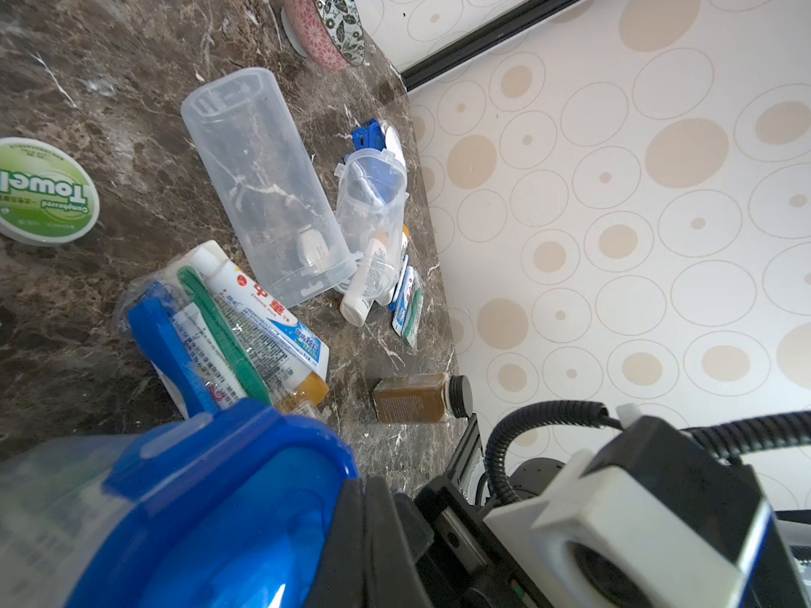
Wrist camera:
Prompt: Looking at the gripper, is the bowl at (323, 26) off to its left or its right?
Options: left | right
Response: left

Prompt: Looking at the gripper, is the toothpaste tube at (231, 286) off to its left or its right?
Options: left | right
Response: left

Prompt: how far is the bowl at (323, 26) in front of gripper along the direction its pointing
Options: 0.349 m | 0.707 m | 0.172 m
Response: 0.349 m

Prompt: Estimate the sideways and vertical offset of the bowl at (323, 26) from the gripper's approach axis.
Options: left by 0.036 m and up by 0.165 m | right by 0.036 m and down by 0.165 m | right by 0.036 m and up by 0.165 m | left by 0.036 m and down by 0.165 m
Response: left by 0.036 m and up by 0.165 m

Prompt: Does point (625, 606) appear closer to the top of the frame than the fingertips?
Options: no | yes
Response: no

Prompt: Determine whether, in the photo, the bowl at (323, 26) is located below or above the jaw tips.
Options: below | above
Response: above

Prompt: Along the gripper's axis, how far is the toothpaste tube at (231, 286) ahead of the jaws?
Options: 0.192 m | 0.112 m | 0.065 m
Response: 0.112 m

